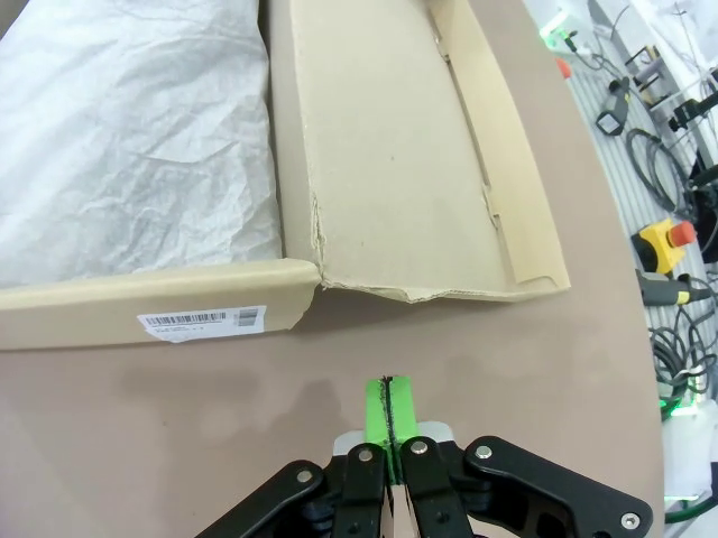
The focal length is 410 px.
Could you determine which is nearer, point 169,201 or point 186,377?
point 169,201

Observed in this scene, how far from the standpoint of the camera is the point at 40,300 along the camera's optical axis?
0.103 m

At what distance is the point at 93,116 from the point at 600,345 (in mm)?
411

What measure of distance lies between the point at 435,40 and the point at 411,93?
0.544 feet

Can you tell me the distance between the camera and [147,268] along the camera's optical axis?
16.5 cm

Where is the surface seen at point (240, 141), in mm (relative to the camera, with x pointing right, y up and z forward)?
(-64, 70, 198)

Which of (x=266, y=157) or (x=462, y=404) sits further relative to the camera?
(x=462, y=404)

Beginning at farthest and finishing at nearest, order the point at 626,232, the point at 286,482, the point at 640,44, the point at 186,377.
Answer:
the point at 640,44 > the point at 626,232 > the point at 186,377 > the point at 286,482

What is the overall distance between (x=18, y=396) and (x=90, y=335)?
97mm

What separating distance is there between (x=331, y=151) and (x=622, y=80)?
0.881 m

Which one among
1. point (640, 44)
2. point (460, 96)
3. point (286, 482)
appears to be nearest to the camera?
point (286, 482)

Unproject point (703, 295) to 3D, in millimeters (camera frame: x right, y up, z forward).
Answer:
(635, -35, 568)

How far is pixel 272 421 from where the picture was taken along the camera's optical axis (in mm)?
229

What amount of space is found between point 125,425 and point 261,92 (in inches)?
8.38

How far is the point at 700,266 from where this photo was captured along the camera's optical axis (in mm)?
658

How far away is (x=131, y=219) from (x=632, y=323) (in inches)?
16.79

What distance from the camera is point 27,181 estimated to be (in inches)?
5.53

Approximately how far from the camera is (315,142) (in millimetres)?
147

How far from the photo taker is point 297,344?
9.71 inches

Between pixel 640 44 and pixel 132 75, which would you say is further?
pixel 640 44

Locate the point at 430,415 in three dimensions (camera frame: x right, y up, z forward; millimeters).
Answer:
(45, -93, 260)

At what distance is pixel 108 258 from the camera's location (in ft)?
0.517

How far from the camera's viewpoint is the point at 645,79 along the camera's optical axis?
77.9 cm
